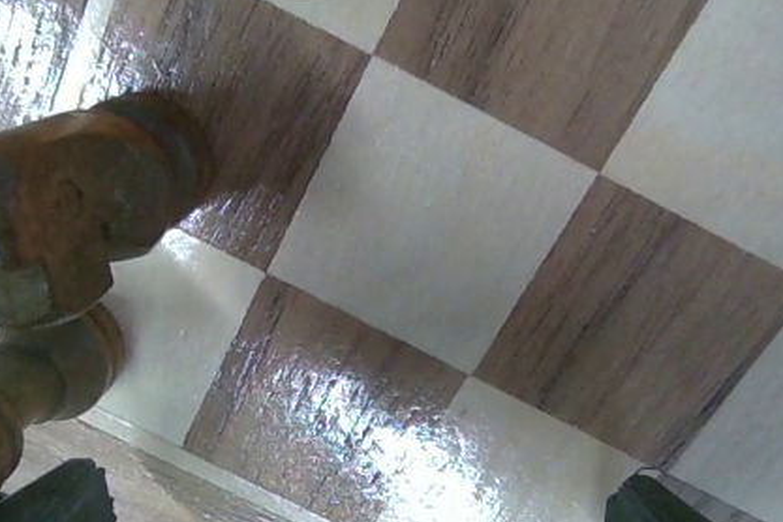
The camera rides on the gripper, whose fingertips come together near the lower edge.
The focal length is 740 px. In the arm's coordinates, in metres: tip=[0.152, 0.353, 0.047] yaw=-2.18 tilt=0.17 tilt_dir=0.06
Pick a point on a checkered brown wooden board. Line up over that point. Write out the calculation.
Checkered brown wooden board: at (583, 205)
Going straight down, the gripper lands at: (370, 474)
Offset right in the picture ~ 0.024 m
Offset up in the picture ~ 0.040 m
Picture right, in the arm's axes = (cos(yaw), sin(yaw)) = (cos(-2.18), sin(-2.18)) = (-0.572, -0.820)
Picture up, in the arm's axes = (-sin(yaw), cos(yaw)) = (0.820, -0.572)
Move = offset right * picture right + offset up * picture up = 0.024 * (-0.572, -0.820) + 0.040 * (0.820, -0.572) = (0.019, -0.043) m
New position = tip + move = (0.152, 0.353) + (0.019, -0.043) = (0.171, 0.310) m
Length of the move = sqrt(0.019**2 + (-0.043)**2) = 0.047 m
Lined up to begin with (within 0.02 m)? 0.047 >= 0.02, so no
